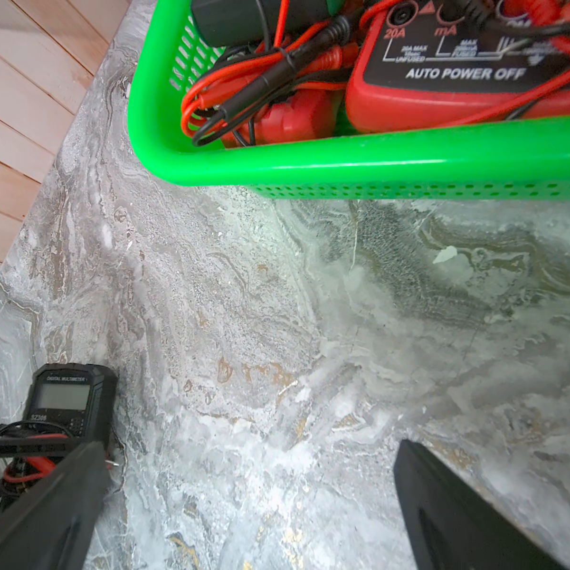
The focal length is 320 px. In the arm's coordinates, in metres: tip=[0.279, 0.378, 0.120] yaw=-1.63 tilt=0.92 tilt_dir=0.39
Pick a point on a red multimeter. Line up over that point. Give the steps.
Red multimeter: at (433, 72)
Going straight down, the gripper lands at: (345, 433)
Gap right in the image ≈ 0.066 m
Gap up in the image ≈ 0.124 m
Image right, in the arm's axes = (cos(yaw), sin(yaw)) = (cos(-1.63), sin(-1.63)) = (-0.059, -0.998)
Image up, in the arm's axes = (-sin(yaw), cos(yaw)) = (0.998, -0.059)
Move = gap right * image right + gap up * image up = 0.066 * (-0.059, -0.998) + 0.124 * (0.998, -0.059) = (0.120, -0.073) m
Goal = tip + move = (0.279, 0.378) + (0.120, -0.073) = (0.399, 0.305) m
Distance to move = sqrt(0.120^2 + (-0.073)^2) = 0.140 m
Lined up to begin with (within 0.02 m)? 0.140 >= 0.02, so no
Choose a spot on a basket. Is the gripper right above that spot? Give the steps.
Basket: at (551, 155)
Going straight down, the gripper lands at: (345, 433)
Gap right in the image ≈ 0.088 m
Gap up in the image ≈ 0.077 m
Image right, in the arm's axes = (cos(yaw), sin(yaw)) = (cos(-1.63), sin(-1.63)) = (-0.059, -0.998)
Image up, in the arm's axes = (-sin(yaw), cos(yaw)) = (0.998, -0.059)
Move = gap right * image right + gap up * image up = 0.088 * (-0.059, -0.998) + 0.077 * (0.998, -0.059) = (0.072, -0.092) m
Goal = tip + move = (0.279, 0.378) + (0.072, -0.092) = (0.351, 0.286) m
Distance to move = sqrt(0.072^2 + (-0.092)^2) = 0.117 m
Lined up (within 0.02 m)? 0.117 >= 0.02, so no
